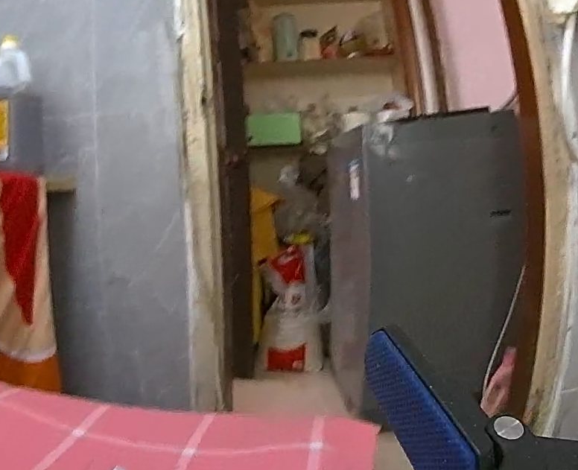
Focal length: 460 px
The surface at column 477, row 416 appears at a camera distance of 8.2 centimeters.
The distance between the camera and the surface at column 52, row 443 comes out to 32.8 centimeters.
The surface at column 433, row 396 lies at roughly 9.0 centimeters from the camera.
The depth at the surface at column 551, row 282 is 81.9 centimeters.
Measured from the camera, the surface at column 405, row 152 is 112.5 centimeters away.
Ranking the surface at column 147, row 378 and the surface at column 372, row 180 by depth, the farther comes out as the surface at column 372, row 180.
